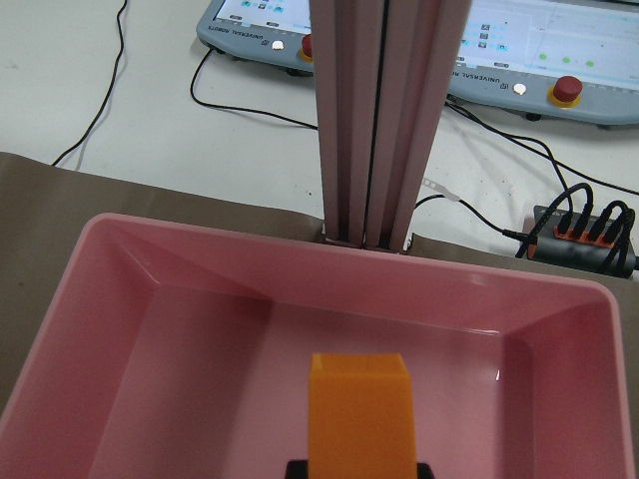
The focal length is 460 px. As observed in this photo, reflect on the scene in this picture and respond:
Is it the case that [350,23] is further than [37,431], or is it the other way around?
[37,431]

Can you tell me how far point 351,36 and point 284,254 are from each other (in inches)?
5.71

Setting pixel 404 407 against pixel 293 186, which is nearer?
pixel 404 407

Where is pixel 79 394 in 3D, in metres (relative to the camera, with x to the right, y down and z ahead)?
(-0.158, 0.103, 0.302)

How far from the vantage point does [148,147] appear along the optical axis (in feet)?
1.919

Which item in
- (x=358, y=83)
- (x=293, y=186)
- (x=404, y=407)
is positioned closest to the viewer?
(x=404, y=407)

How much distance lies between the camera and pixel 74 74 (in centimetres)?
64.9

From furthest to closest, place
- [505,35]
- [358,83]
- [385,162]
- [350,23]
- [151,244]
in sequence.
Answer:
[505,35] → [151,244] → [385,162] → [358,83] → [350,23]

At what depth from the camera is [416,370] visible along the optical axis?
0.343 metres

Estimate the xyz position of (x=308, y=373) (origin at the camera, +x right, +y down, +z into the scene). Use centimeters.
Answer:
(-0.9, 10.1, 34.5)

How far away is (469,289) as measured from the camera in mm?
294

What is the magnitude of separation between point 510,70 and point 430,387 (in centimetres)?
42.7

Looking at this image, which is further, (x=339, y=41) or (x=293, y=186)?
(x=293, y=186)

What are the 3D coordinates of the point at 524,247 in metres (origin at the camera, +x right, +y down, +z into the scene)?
(0.186, 0.009, 0.420)

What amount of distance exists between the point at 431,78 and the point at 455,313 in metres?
0.188

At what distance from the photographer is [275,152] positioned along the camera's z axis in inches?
22.54

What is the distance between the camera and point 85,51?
66.8 cm

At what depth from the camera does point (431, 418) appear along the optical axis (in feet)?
1.074

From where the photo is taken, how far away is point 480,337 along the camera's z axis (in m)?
0.351

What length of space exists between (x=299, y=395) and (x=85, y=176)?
290 millimetres

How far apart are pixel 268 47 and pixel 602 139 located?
434mm

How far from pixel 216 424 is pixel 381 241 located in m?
0.180

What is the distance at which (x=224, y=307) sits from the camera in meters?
0.370
